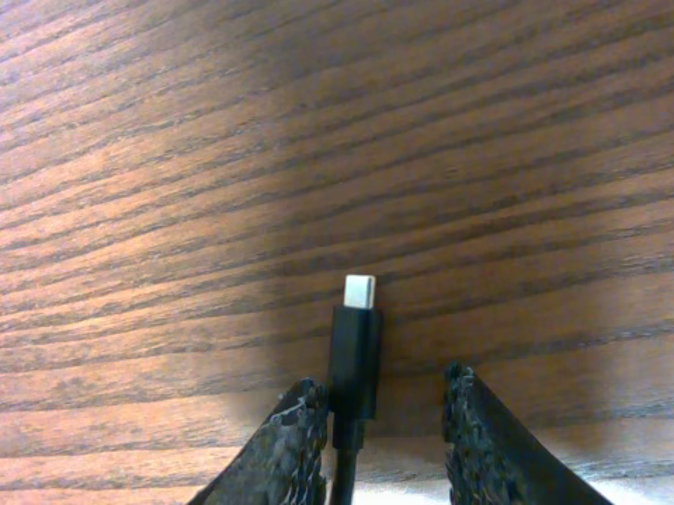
**Where along the depth axis is the spot at (657, 38), counting from the camera? Reply in plain English.**
Depth: 8.3 cm.

**What depth does the camera see the spot at (534, 93) at? Reply in plain English.**
9.0 cm.

**Length of the straight line joining the spot at (438, 469) and the spot at (639, 202)? Reply in plain English.**
Somewhere around 7.1 cm.

**Which of the spot at (639, 202) and the spot at (17, 247) is at the greater distance from the camera? Reply in plain English.**
The spot at (17, 247), it's more distant.

**i need the depth for the spot at (546, 293)
Reply in plain English.**
Estimated at 9.1 cm.

